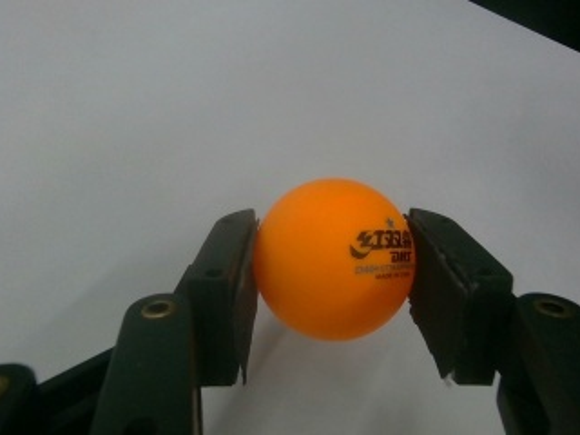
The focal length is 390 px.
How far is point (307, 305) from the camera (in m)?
0.074
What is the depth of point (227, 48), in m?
0.228
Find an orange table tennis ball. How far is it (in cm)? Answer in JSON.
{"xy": [334, 258], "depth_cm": 7.1}
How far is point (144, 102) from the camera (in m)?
0.189
